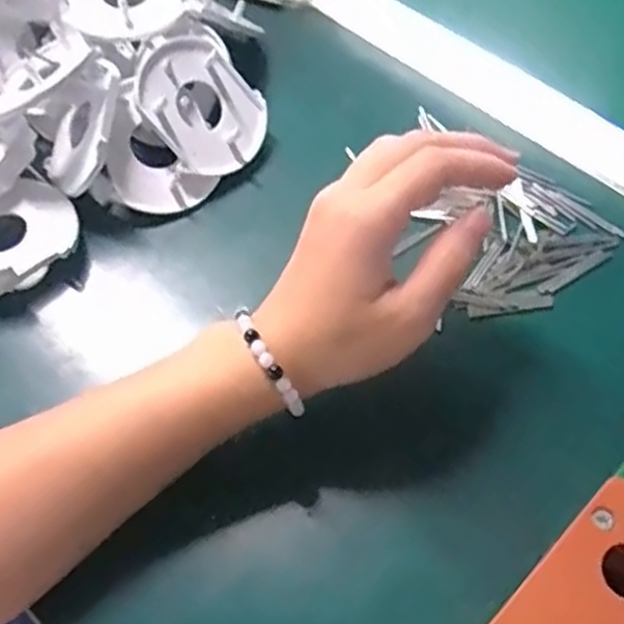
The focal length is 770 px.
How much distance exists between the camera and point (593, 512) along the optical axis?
24.1cm

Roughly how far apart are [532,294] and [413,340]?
112 mm

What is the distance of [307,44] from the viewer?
491 millimetres

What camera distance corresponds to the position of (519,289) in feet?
1.228

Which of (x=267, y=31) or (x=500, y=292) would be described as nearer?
(x=500, y=292)

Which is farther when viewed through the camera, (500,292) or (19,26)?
(19,26)

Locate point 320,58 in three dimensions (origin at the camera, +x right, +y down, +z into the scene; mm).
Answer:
(5, -153, 480)

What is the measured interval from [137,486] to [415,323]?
0.120m

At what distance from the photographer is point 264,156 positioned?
1.401 ft

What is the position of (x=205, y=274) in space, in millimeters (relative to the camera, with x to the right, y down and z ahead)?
(-54, -19, 392)

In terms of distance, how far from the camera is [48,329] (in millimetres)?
372

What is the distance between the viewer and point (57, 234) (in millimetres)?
389

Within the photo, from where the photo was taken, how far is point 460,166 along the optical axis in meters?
0.288

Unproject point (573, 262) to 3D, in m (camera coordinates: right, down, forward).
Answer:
(0.130, -0.024, 0.382)

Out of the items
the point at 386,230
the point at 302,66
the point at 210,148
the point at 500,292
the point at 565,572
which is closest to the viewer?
the point at 565,572

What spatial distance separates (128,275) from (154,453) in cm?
13.3

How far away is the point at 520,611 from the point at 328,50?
1.201 ft

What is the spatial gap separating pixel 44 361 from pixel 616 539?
0.259 metres

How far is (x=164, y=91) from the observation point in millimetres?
402

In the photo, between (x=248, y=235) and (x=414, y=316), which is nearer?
(x=414, y=316)

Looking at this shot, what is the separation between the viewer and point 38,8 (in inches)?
16.87

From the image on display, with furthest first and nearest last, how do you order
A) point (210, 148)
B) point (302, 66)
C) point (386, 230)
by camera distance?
1. point (302, 66)
2. point (210, 148)
3. point (386, 230)
